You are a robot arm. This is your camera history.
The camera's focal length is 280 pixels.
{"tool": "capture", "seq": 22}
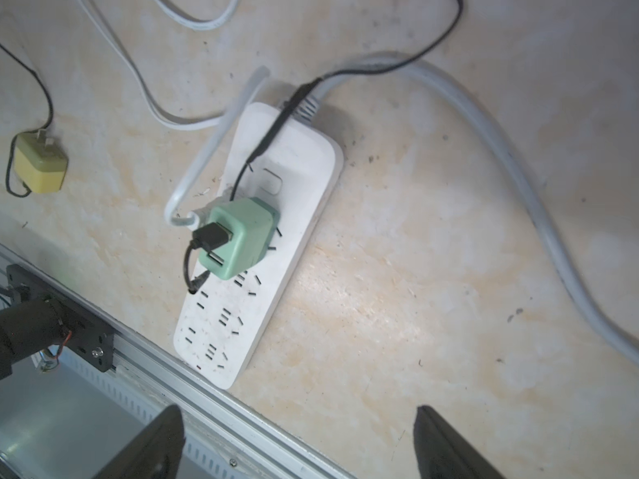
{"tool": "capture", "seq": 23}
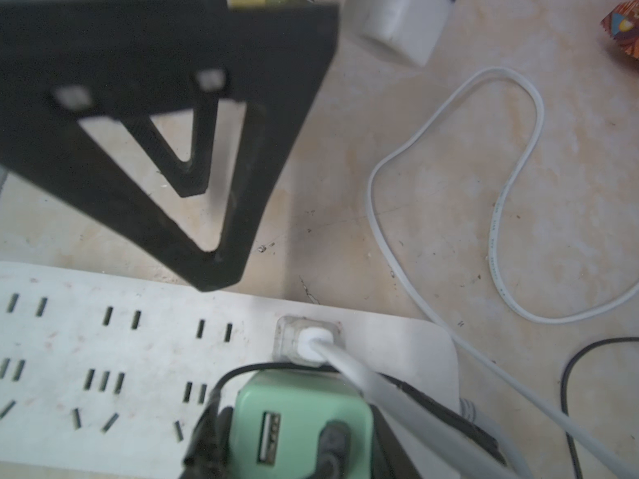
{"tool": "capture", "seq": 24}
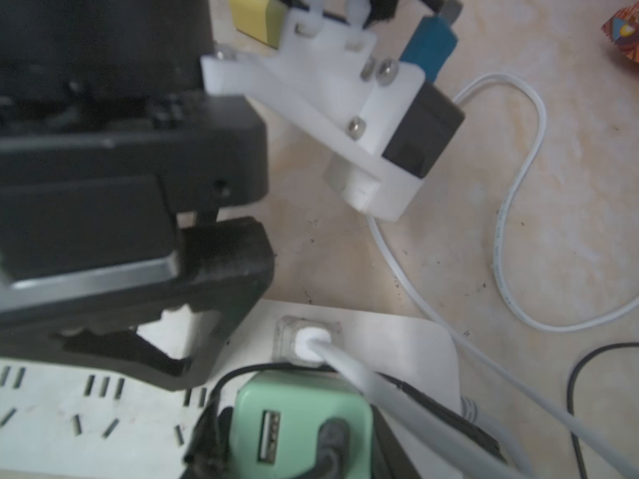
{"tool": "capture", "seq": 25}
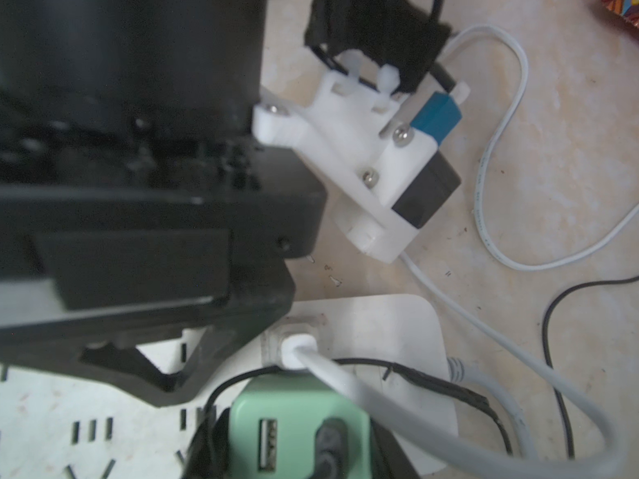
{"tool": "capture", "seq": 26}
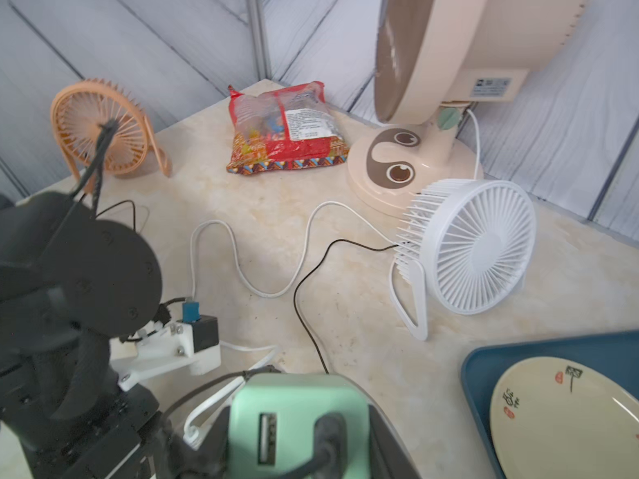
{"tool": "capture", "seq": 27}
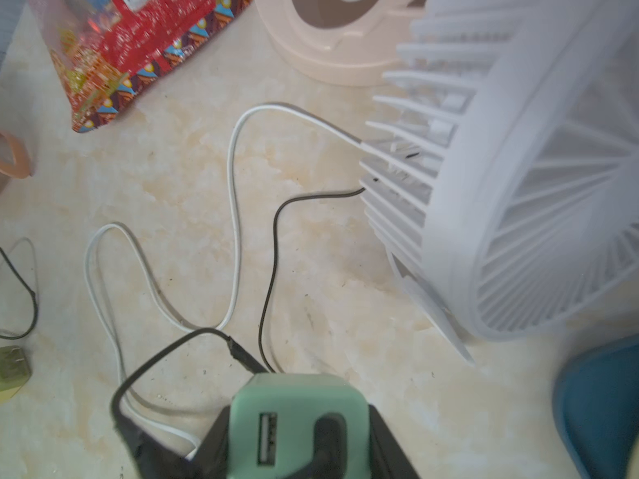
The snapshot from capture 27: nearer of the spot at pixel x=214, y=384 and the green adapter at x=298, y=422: The green adapter at x=298, y=422.
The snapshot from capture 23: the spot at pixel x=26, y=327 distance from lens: 11.7 centimetres.
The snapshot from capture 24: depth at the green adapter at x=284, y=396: 7.6 centimetres.
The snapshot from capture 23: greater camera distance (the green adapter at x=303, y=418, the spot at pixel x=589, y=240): The spot at pixel x=589, y=240.
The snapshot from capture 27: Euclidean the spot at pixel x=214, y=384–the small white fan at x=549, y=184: 23.5 centimetres.
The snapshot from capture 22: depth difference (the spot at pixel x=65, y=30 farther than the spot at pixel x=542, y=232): 7.9 centimetres.
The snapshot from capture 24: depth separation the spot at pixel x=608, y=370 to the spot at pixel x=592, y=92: 6.7 centimetres.
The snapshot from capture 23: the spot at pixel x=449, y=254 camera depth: 17.9 centimetres.
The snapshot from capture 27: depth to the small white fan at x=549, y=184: 8.6 centimetres.
